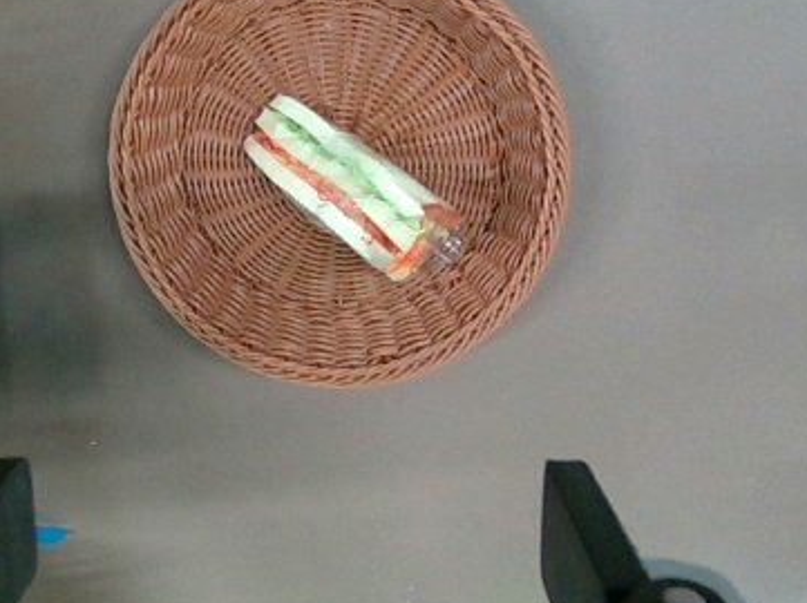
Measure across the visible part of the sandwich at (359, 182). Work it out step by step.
Actual size ≈ 5.2 cm
Opposite edges: (326, 226), (379, 157)
Size in pixels = √((379 - 326)² + (226 - 157)²) = 87 px
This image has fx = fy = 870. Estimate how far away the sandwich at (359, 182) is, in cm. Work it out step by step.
Depth = focal length · actual size / size in pixels = 870 · 5.2 / 87 = 52.0 cm
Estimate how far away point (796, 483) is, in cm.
65.7
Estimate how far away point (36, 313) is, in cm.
63.6
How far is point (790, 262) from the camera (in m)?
0.62
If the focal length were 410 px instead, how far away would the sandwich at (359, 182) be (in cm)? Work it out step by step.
Depth = focal length · actual size / size in pixels = 410 · 5.2 / 87 = 24.5 cm
